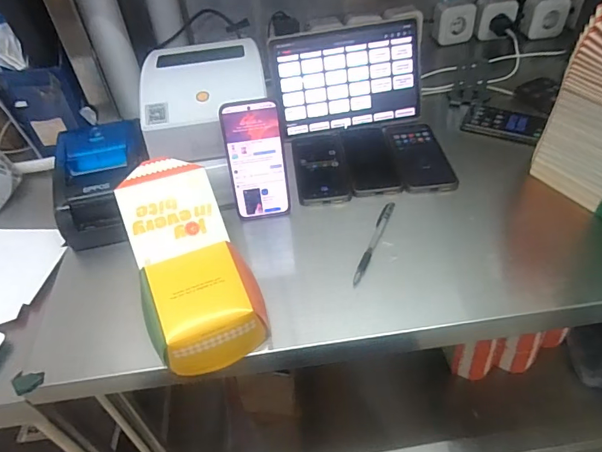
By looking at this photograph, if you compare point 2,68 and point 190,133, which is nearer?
point 190,133

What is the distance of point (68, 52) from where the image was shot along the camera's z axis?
70.2 cm

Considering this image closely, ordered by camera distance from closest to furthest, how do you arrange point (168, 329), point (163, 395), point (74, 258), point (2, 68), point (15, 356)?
point (168, 329) → point (15, 356) → point (74, 258) → point (2, 68) → point (163, 395)

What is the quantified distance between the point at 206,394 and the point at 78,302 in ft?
2.268

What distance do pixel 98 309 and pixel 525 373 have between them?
1019 millimetres

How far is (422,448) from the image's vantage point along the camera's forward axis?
1004mm

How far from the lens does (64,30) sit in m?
0.685

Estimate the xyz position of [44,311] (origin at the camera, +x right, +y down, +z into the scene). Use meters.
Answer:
(-0.346, 0.115, 0.581)

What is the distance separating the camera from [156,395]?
108.4 cm

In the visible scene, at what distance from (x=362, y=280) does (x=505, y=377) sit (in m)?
0.792

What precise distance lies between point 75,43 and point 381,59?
494 mm

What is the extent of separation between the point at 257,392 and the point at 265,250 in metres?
0.471

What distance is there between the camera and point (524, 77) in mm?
1032

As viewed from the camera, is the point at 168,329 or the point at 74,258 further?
the point at 74,258

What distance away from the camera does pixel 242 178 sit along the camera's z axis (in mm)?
601

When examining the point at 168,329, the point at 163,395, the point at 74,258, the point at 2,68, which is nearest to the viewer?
the point at 168,329

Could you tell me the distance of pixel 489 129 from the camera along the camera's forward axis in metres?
0.739

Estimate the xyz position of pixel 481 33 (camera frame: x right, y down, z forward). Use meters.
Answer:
(0.403, -0.427, 0.998)

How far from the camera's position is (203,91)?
58.8cm

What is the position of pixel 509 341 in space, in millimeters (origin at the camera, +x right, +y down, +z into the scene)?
(507, 280, 1061)

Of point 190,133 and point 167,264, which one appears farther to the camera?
point 190,133

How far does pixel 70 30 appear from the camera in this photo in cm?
69.0

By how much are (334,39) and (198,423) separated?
100.1cm
